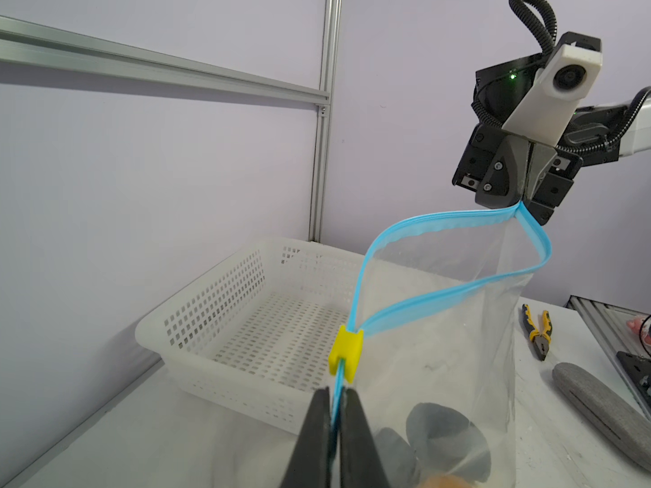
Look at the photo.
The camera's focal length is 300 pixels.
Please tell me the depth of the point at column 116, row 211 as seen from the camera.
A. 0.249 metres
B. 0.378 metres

B.

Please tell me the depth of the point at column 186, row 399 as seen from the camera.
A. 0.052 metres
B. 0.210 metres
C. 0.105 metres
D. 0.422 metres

D.

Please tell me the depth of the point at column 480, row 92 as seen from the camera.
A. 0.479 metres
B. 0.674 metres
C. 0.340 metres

C.

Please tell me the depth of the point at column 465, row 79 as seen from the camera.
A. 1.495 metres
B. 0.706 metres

B.

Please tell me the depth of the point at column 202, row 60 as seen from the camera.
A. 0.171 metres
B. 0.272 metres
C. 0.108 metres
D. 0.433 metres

D.

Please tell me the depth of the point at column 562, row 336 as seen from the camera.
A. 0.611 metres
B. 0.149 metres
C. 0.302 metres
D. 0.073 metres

A.

